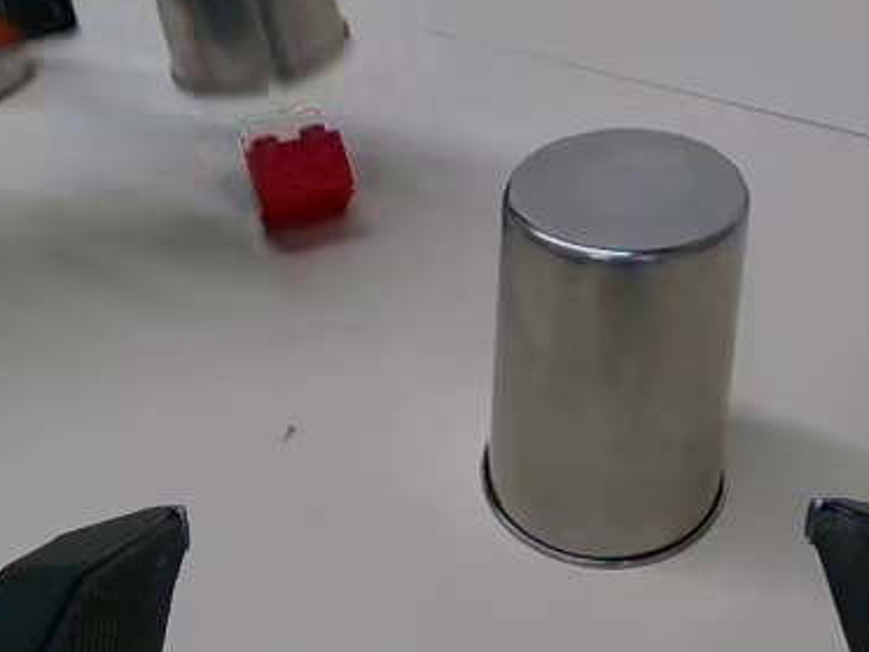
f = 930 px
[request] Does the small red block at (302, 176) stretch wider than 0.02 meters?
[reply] Yes.
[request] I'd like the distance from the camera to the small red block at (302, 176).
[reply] Roughly 0.303 meters.
